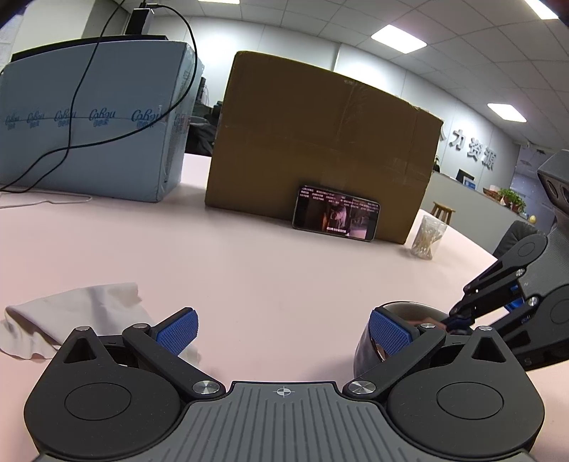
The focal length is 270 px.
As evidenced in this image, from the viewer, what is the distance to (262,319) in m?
0.226

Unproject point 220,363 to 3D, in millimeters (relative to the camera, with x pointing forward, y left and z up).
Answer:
(168, 45, -82)

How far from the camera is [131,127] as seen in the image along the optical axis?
35.1cm

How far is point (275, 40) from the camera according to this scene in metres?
3.197

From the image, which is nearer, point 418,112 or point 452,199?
point 418,112

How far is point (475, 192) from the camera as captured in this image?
105.79 inches

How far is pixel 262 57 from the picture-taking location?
362 millimetres

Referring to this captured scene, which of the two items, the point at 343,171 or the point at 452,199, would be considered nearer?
the point at 343,171

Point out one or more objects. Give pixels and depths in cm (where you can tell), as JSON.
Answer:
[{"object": "pale blue box", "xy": [92, 117], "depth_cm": 32.5}, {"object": "bowl", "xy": [365, 347]}, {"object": "crumpled white cloth", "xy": [75, 313], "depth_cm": 14.7}, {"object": "phone", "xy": [336, 213], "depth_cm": 47.1}, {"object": "cardboard box", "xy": [320, 142], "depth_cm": 43.5}]

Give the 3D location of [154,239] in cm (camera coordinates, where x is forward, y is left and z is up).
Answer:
(30.5, 16.4, 0.8)

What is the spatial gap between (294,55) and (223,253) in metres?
4.218

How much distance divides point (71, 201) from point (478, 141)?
6.031m

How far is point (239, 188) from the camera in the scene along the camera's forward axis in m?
0.455

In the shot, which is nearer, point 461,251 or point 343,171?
point 343,171

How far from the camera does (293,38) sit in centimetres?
320.8

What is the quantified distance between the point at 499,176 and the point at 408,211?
6068 mm

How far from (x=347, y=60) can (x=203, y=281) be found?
4448 mm

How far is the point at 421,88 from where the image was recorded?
361.8 cm
